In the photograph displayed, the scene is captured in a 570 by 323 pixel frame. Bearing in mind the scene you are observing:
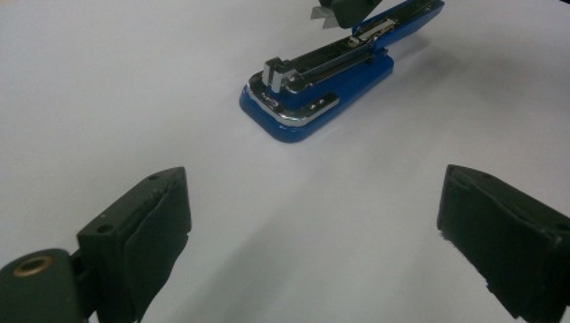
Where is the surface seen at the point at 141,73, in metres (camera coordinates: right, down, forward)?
(-0.107, -0.066, 0.216)

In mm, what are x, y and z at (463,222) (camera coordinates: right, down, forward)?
(46, 16, 75)

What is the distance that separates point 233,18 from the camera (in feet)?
0.91

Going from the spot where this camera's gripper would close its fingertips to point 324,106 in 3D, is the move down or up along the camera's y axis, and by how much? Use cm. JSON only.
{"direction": "up", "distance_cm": 4.4}

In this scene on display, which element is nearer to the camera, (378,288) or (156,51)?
(378,288)

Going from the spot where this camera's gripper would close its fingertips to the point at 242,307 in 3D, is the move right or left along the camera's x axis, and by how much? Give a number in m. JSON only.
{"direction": "left", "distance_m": 0.029}

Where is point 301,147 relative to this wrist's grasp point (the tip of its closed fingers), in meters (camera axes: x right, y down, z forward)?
(0.001, -0.017, 0.079)

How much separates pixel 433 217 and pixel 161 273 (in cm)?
15.3

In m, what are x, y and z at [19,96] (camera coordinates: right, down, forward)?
(-0.174, -0.043, 0.189)

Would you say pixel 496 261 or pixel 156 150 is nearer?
pixel 496 261

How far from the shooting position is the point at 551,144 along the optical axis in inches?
8.78

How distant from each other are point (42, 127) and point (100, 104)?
0.04 meters

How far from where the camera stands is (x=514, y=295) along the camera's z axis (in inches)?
2.50

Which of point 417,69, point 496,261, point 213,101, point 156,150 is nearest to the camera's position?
point 496,261

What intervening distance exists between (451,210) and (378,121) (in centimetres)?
14.6

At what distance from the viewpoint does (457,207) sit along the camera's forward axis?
0.08 m

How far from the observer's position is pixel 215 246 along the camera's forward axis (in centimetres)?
14.6

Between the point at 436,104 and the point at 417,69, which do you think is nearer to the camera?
the point at 436,104

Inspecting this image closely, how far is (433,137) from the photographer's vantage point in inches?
8.35

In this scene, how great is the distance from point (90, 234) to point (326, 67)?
176 mm

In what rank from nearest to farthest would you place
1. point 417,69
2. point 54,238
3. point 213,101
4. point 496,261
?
point 496,261, point 54,238, point 213,101, point 417,69

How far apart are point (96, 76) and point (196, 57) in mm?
74

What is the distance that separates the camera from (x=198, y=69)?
227 millimetres

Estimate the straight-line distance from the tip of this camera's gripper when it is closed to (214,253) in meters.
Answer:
0.07

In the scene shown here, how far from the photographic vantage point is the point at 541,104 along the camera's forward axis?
25.4cm

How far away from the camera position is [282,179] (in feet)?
0.57

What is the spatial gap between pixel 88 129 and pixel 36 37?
0.12m
